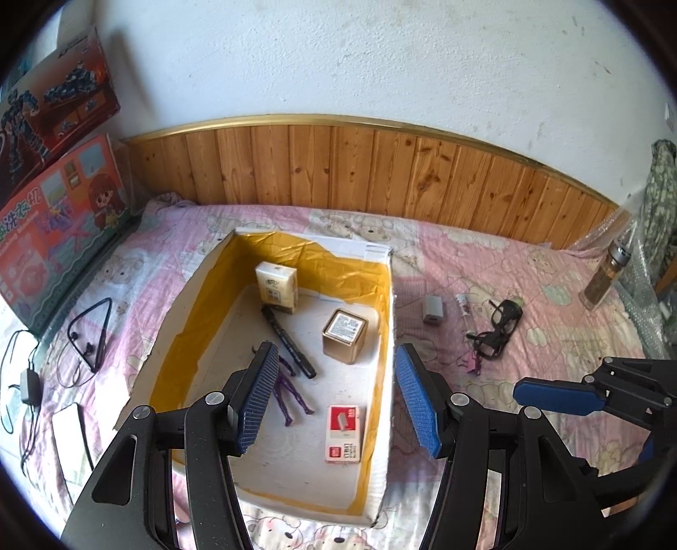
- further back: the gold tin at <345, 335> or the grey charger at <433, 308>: grey charger
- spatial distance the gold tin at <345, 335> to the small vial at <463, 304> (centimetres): 23
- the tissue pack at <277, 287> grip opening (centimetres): 6
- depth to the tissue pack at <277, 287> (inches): 14
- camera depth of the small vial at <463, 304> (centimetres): 41
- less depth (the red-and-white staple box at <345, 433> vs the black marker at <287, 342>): red-and-white staple box
